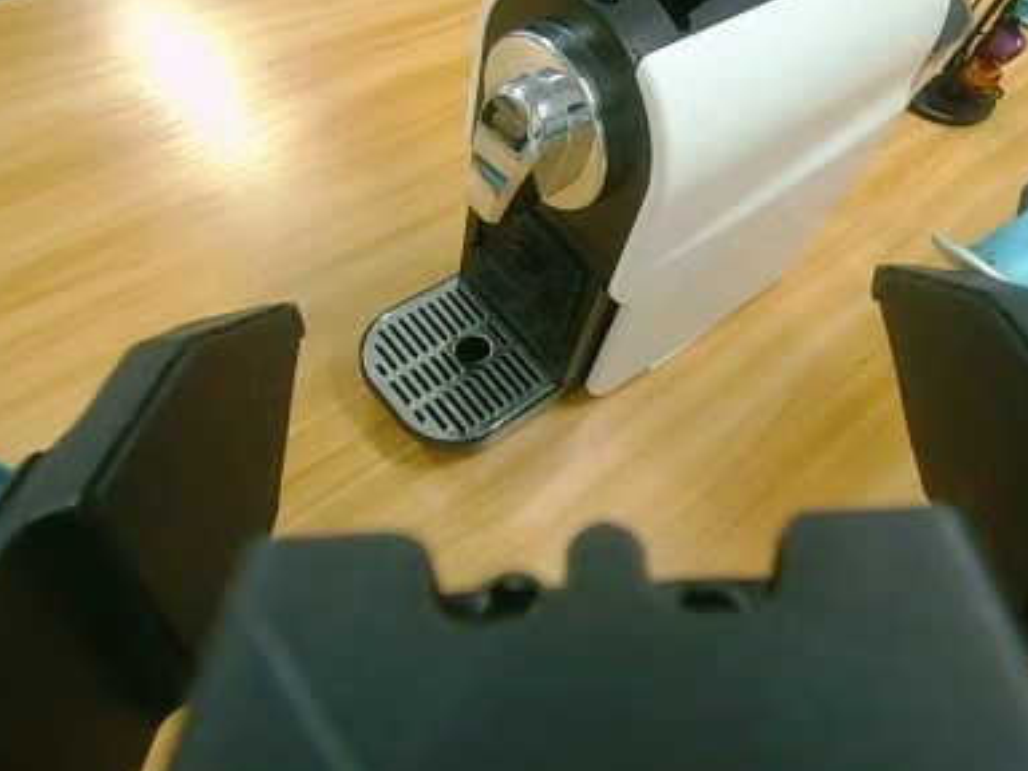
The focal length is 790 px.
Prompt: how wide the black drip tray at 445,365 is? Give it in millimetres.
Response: 83 millimeters

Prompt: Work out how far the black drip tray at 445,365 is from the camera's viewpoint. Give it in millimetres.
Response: 393 millimeters

